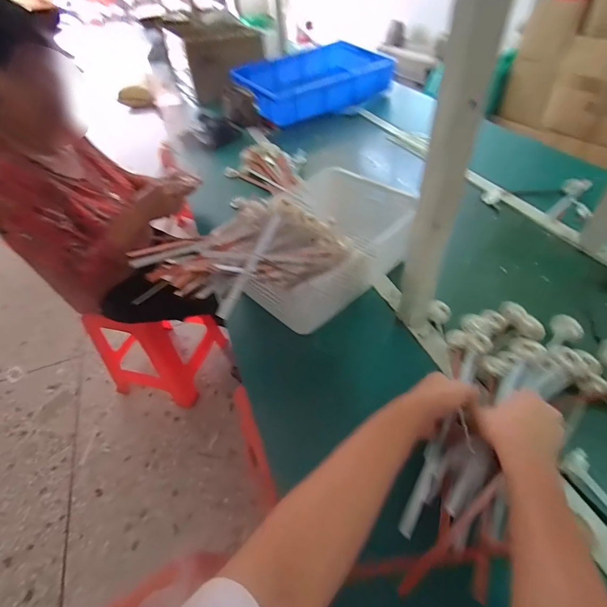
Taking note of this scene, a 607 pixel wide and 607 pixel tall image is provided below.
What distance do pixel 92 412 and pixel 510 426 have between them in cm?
153.0

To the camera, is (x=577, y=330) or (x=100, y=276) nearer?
(x=577, y=330)

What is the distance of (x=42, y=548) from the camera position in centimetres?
111.5

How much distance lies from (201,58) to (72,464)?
75.26 inches

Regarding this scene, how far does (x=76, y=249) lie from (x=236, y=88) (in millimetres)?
1008

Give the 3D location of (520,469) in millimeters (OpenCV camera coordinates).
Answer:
(208, 159, 333)

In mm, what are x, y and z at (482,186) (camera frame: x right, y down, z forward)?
(473, -308, 918)

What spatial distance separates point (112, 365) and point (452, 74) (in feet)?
4.848

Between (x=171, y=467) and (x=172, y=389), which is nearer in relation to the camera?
(x=171, y=467)

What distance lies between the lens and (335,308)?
24.67 inches

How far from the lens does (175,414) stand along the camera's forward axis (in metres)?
1.385

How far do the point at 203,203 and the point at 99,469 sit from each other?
1042 millimetres

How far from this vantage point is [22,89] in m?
0.699

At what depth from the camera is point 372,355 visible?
0.657 m

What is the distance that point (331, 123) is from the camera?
4.681 feet

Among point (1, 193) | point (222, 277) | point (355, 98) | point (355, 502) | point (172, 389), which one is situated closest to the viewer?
point (355, 502)

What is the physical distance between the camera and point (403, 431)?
38.5cm

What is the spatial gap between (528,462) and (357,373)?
0.342m

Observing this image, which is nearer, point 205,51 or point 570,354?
point 570,354

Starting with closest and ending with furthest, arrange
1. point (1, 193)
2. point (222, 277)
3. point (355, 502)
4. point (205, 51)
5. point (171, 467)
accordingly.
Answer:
point (355, 502)
point (222, 277)
point (1, 193)
point (171, 467)
point (205, 51)

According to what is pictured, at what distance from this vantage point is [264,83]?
160.6 cm

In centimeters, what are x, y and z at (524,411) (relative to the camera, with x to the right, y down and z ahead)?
(24.2, 11.8, 38.1)

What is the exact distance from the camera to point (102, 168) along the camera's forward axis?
0.917m
